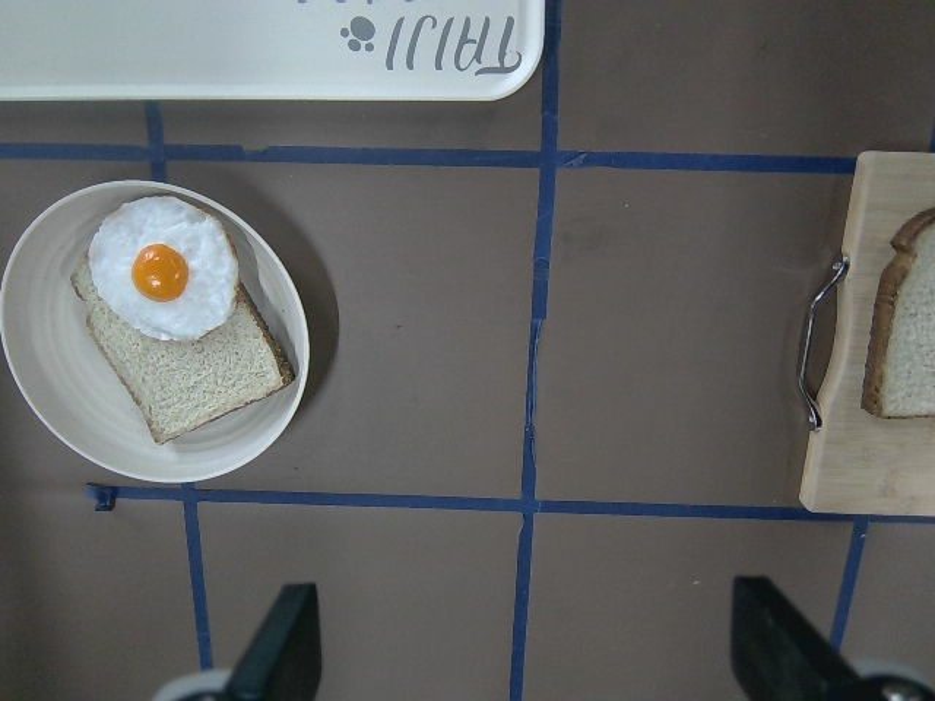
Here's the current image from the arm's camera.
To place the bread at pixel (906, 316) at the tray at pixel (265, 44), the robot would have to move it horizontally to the left in the image.
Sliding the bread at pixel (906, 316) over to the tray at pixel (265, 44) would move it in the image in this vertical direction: up.
